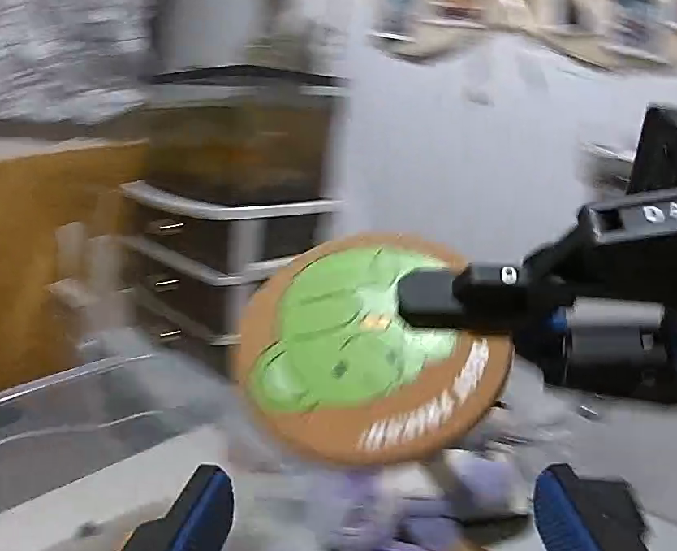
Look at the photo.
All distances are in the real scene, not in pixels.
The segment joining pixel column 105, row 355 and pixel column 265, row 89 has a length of 0.547 m.
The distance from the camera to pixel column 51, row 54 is 0.860 m.
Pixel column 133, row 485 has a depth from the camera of 0.526 m.
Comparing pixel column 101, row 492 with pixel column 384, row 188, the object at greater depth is pixel column 384, row 188.
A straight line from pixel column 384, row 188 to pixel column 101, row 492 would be 0.578 m long.
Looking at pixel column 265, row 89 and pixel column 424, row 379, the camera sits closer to pixel column 424, row 379.
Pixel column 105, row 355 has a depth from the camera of 0.844 m.
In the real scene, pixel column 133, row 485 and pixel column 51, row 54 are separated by 0.879 m, point to point.
